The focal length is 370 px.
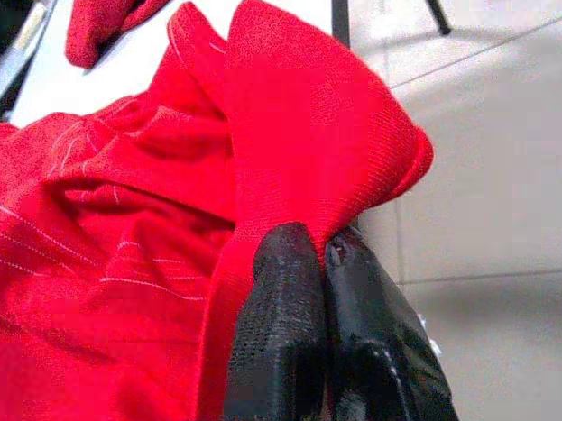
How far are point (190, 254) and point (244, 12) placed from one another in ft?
0.28

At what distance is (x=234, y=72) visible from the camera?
123 mm

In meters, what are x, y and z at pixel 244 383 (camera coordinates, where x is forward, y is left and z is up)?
(0.055, 0.005, -0.026)

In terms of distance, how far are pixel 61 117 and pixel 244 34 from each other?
0.14m

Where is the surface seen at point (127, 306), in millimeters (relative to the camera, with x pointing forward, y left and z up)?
(115, 48, -30)

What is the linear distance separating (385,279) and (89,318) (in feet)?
0.31

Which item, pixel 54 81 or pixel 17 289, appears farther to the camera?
pixel 54 81

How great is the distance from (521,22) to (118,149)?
1.05m

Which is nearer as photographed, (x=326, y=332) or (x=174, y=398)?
(x=326, y=332)

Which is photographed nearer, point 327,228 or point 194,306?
point 327,228

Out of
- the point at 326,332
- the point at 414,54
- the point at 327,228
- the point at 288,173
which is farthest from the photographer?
the point at 414,54

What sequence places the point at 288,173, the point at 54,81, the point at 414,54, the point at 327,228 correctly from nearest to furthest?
the point at 327,228 < the point at 288,173 < the point at 54,81 < the point at 414,54

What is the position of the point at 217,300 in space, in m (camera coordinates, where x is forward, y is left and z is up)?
(0.107, 0.019, -0.026)

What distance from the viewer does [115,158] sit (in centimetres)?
14.0

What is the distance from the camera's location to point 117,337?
0.11 meters

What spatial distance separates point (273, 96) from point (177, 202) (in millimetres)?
54

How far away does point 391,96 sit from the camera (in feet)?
0.32

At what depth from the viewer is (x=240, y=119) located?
0.12 m

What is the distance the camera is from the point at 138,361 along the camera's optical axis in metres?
0.11

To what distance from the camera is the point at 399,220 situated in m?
0.87

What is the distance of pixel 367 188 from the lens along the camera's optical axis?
8.7 centimetres

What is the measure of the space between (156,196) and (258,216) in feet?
0.15

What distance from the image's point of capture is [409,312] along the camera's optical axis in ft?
0.21
